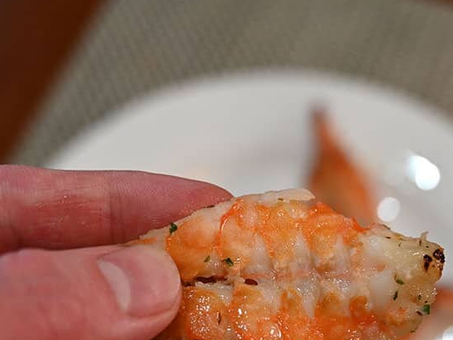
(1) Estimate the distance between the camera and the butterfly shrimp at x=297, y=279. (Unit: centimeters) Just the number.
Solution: 23.6
